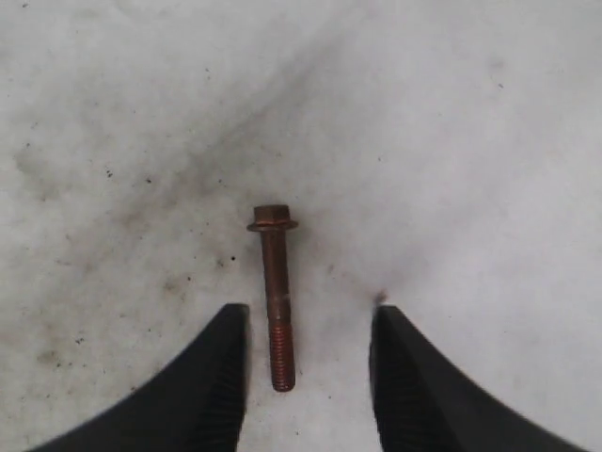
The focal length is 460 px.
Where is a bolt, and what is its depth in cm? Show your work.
Pixel: (273, 296)
Edge pixels: (270, 366), (273, 204)
Apparent size = √((273 − 270)² + (366 − 204)²) = 162 px
Real size ≈ 6.1 cm
Depth = focal length × real size ÷ apparent size = 460 × 6.1 ÷ 162 = 17.3 cm
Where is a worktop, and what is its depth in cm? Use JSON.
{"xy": [470, 132], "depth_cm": 20.3}
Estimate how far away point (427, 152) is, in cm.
19.8
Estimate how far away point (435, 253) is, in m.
0.198
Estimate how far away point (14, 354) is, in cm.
16.1
